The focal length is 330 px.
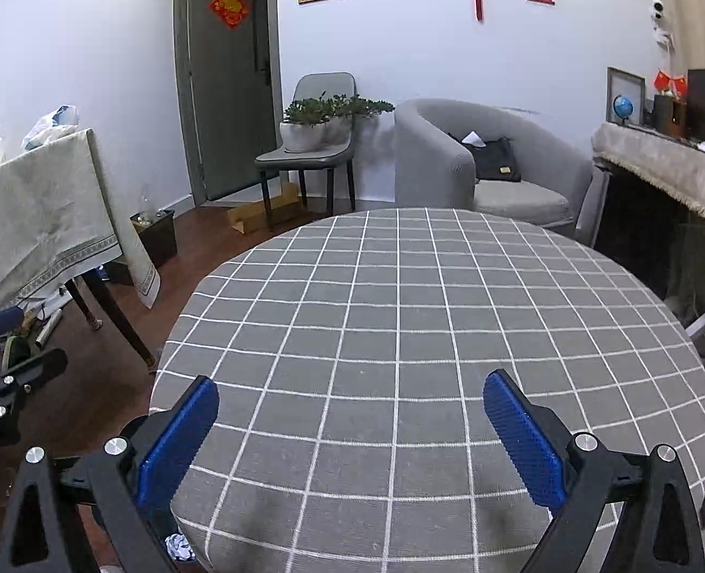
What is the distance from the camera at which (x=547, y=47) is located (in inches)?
41.49

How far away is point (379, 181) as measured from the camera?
68.26 inches

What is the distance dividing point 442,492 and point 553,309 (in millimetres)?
193

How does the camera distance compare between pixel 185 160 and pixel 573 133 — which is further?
pixel 185 160

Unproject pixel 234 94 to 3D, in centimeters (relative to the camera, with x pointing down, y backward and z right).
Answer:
(-150.7, -216.3, -92.9)

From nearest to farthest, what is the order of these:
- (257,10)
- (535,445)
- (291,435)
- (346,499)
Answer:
(535,445) → (346,499) → (291,435) → (257,10)

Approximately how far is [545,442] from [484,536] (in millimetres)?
84

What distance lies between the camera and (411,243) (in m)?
0.364

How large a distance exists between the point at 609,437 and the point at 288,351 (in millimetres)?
223

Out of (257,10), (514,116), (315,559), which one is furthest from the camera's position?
(257,10)

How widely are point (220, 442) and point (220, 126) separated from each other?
2.594 m

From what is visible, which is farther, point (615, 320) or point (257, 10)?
point (257, 10)

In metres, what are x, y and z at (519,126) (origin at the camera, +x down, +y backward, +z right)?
(-0.703, -1.211, 0.743)

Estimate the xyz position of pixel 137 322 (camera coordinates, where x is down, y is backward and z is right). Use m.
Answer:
(0.144, -1.080, -0.831)

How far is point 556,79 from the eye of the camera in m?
1.127

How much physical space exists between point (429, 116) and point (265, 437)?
1.395 metres

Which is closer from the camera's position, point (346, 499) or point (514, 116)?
point (346, 499)

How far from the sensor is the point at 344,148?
1421 millimetres

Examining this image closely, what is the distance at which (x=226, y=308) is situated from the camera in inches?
10.67

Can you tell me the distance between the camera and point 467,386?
192mm

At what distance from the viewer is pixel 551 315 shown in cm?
24.4

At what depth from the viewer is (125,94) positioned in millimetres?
1407

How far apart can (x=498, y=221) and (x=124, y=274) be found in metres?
1.533
